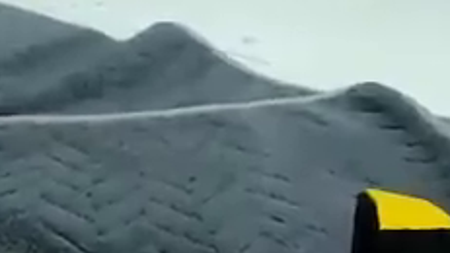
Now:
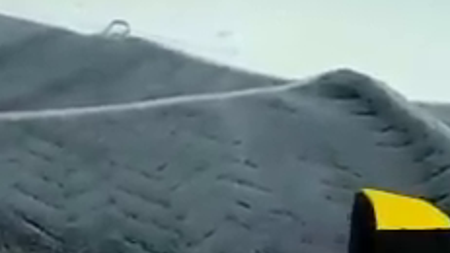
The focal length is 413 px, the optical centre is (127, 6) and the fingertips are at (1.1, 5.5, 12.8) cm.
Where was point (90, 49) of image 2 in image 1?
[123, 53]
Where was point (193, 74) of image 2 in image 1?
[221, 82]
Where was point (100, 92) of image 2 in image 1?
[127, 98]
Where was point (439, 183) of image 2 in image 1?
out of view
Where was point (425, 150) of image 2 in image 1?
out of view
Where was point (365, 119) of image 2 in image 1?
[392, 133]
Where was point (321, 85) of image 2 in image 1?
[349, 97]
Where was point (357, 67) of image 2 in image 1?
[384, 81]
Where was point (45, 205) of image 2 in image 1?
[76, 216]
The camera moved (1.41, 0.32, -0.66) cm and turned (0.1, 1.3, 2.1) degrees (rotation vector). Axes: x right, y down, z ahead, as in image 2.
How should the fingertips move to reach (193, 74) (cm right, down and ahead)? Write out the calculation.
Match in image 1: (221, 82)
Lens distortion: small
Without the rotation = (221, 82) rotated by (-0.1, -1.3, -2.1) degrees = (214, 79)
Disparity in x = 214 − 193 = 21 px
Pixels from centre = 214 − 127 = 87 px
Depth = (focal length × move right − pixels from centre × move ahead) ÷ disparity = (413 × 1.41 − 87 × (-0.66)) ÷ 21 = (582.33 − (-57.42)) ÷ 21 = 639.75 ÷ 21 = 30.5 cm
Right of the camera = (x − centre x) × depth ÷ focal length = (193 − 127) × 30.5 ÷ 413 = 4.9 cm
Down from the camera = (y − centre y) × depth ÷ focal length = (74 − 6) × 30.5 ÷ 413 = 5.0 cm
From the fingertips = (right, down, depth) − fingertips = (4.9, 5.0, 30.5) − (1.1, 5.5, 12.8) = (3.8, -0.5, 17.7) cm
Is that point where the fingertips would close? no
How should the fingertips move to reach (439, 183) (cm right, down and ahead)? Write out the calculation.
Match in image 1: out of view, so can't triangulate
Estimated depth ≈ 14.0 cm
Right of the camera ≈ 14.7 cm
Down from the camera ≈ 8.4 cm
From the fingertips = (right, down, depth) − fingertips = (14.7, 8.4, 14.0) − (1.1, 5.5, 12.8) = (13.6, 2.9, 1.2) cm
Is that point where the fingertips would close? no
